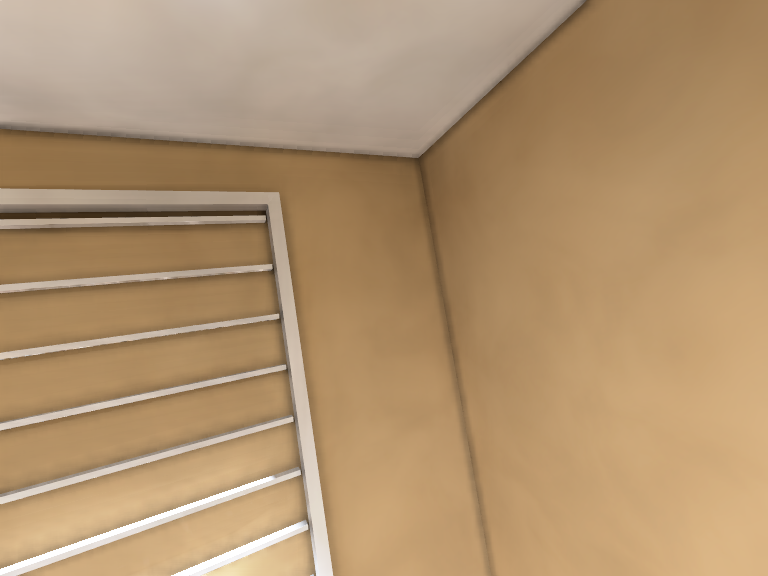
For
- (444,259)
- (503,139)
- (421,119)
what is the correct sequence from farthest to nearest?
(444,259)
(421,119)
(503,139)

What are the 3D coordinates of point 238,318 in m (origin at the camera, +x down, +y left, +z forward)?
(0.097, 0.461, 1.065)

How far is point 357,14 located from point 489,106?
20.74 inches

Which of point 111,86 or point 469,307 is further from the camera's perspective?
point 469,307

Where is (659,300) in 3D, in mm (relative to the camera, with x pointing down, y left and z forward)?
(27, -586, 716)

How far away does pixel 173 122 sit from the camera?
96.9cm

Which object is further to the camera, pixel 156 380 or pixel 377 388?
pixel 377 388

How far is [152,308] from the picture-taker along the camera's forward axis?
0.972 m

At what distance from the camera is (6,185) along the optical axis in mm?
873

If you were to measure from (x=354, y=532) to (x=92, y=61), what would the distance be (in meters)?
1.470

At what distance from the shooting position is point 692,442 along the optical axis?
0.691m

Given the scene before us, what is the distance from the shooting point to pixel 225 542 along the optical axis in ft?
3.180

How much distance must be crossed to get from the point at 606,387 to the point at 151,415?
1211mm

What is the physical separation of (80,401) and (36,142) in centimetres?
70.8

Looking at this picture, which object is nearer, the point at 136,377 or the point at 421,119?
the point at 136,377

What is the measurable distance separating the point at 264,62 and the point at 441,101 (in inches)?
21.47

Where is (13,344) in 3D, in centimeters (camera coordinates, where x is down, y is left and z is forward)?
(14.1, 92.4, 83.8)

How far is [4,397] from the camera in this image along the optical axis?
819mm

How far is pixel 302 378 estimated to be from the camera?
3.478 feet

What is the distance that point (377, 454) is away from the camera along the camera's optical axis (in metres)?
1.197

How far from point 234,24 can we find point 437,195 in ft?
2.842

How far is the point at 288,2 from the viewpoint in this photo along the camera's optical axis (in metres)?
0.668

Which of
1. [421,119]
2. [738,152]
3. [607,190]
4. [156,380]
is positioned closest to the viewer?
[738,152]
